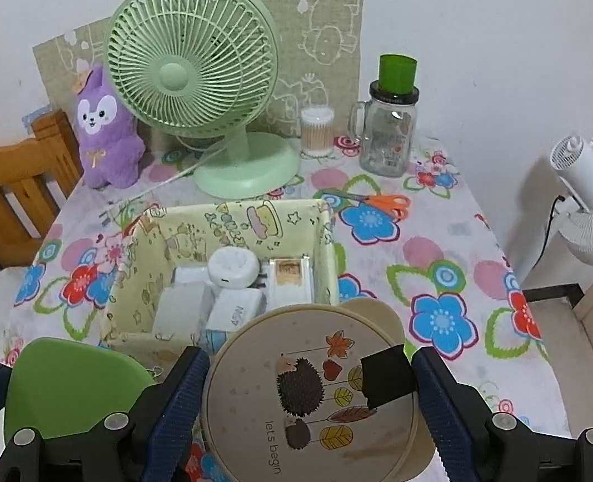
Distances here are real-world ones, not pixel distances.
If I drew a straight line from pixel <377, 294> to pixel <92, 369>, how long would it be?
Approximately 315 mm

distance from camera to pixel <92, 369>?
Approximately 111 mm

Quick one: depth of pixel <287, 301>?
Approximately 340 mm

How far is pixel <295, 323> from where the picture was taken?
Approximately 118 mm

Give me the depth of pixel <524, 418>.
Approximately 255 mm

